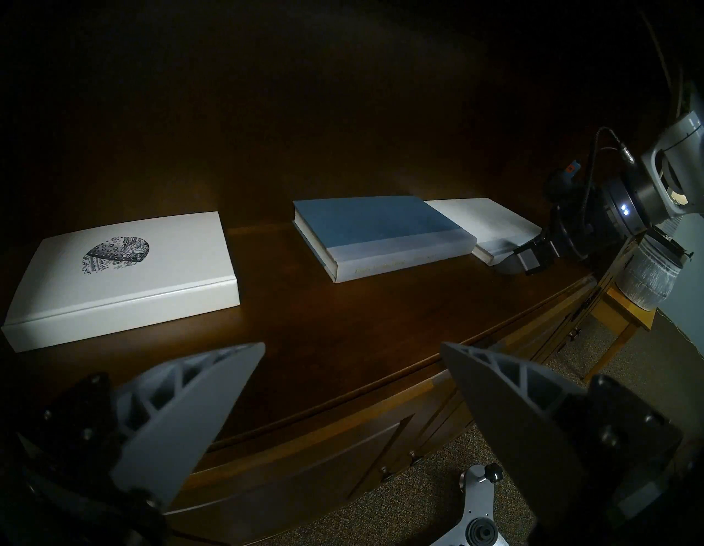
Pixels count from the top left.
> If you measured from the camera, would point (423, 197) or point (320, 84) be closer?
Point (320, 84)
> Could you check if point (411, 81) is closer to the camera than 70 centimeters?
Yes
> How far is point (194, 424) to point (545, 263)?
Approx. 37.7 centimeters
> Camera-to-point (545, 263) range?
Approx. 30.9 centimeters
